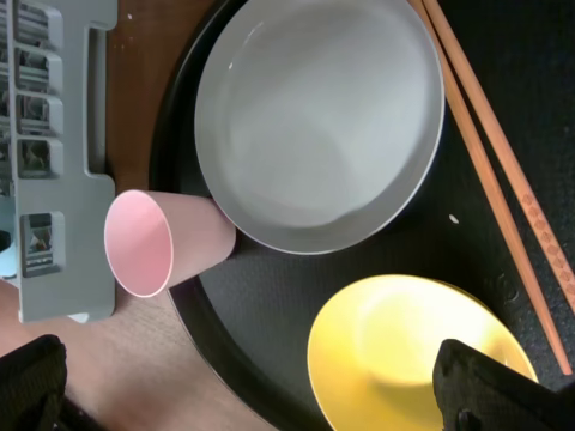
> If the pink cup seen at <156, 240> gets towed away from the middle of the image, which side goes first, left or right?
left
> Rotate this picture by 180°. Which side is the wooden chopsticks seen at <514, 178> on relative to the pink cup seen at <156, 240>, left or right?
left
> Does the left half of the photo contain more or less of the yellow bowl seen at <419, 347> than the right half?
less
> If the photo were rotated 360 degrees, which side would the yellow bowl seen at <419, 347> end up on, right or left?
right
